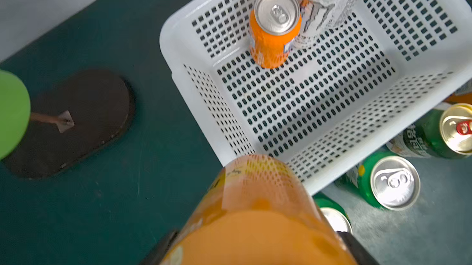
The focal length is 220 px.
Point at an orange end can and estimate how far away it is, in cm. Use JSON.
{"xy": [275, 13], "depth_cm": 25.2}
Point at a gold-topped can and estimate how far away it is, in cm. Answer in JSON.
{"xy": [450, 134], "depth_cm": 24.4}
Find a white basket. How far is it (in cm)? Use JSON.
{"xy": [314, 113], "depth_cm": 35.7}
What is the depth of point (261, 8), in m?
0.253
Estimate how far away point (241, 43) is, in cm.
36.0
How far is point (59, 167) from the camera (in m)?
0.336
